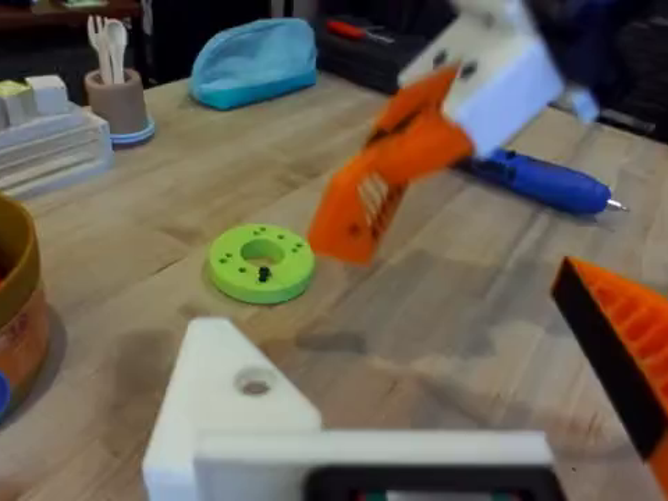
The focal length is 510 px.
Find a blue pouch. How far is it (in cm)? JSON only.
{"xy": [255, 63], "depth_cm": 70.8}
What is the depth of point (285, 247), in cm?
43.8
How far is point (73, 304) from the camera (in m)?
0.380
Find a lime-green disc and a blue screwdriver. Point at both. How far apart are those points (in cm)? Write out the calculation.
Lime-green disc: at (242, 265), depth ≈ 41.2 cm
Blue screwdriver: at (554, 185), depth ≈ 56.2 cm
Offset across the image ≈ 33.4 cm
Depth offset = 56.2 - 41.2 = 15.0 cm
Distance = √(offset across the image² + depth offset²) = √(33.4² + 15.0²) = 36.6 cm
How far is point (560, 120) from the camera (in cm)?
82.7
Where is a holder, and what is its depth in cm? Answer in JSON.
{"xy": [116, 98], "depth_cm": 54.7}
